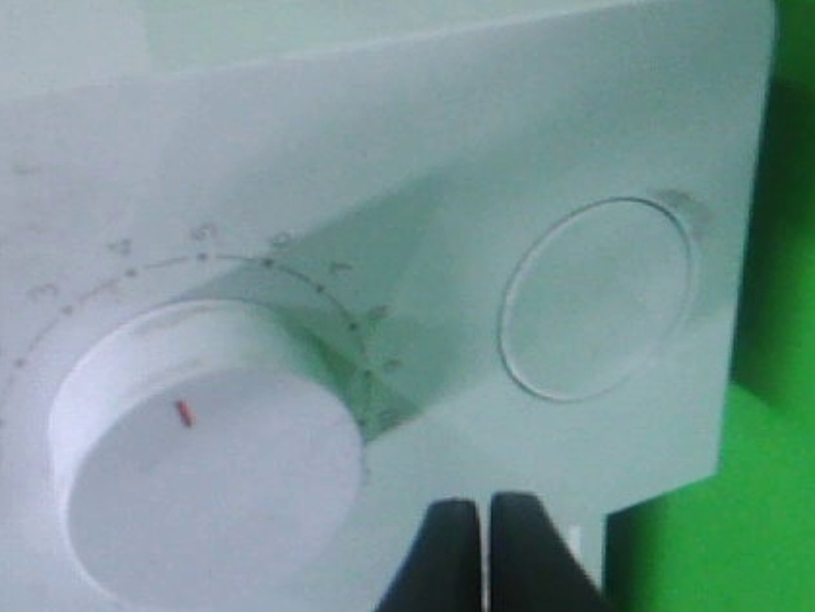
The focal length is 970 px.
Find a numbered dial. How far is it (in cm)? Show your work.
Position in the image: (202, 453)
Edge pixels: (66, 519), (330, 387)
Size in pixels = sqrt((330 - 66)**2 + (519 - 387)**2) = 295 px
Real size ~ 3.3 cm
Distance = focal length * real size / size in pixels = 970 * 3.3 / 295 = 10.9 cm
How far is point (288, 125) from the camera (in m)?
0.116
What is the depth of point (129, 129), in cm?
10.9
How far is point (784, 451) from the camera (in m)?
0.185
